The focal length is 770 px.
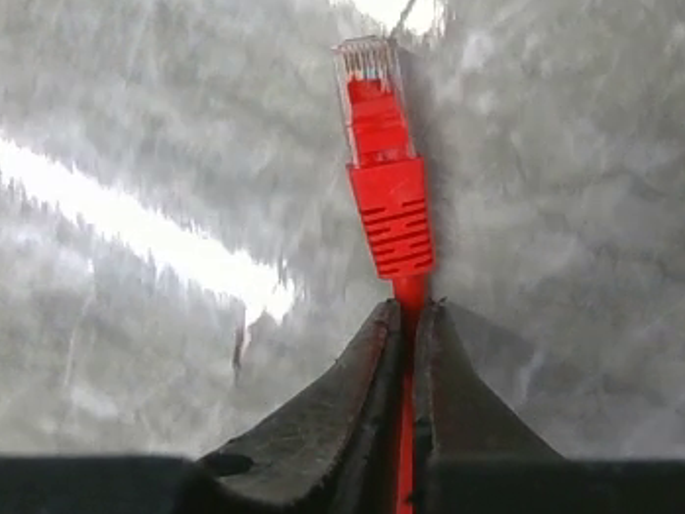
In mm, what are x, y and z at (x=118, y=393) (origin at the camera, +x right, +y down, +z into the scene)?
(-45, 28, 167)

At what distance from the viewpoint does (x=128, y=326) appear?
16.3 cm

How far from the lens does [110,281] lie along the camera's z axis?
16.2 cm

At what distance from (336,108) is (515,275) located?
1.84 inches

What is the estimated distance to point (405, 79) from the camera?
5.64 inches

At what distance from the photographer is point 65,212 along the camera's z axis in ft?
0.528

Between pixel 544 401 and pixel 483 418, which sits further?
pixel 544 401

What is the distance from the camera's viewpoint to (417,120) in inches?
5.69

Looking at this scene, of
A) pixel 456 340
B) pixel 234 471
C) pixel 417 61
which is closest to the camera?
pixel 234 471

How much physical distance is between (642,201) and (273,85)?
73mm

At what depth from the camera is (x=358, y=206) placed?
139 mm

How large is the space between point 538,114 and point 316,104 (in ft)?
0.137

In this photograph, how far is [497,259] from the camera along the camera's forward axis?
0.147 meters

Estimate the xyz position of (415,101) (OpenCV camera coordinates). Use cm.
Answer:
(1.4, -2.9, 14.4)

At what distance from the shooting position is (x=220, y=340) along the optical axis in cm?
16.0

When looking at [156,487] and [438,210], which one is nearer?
[156,487]

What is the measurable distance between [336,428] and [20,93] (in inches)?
4.20
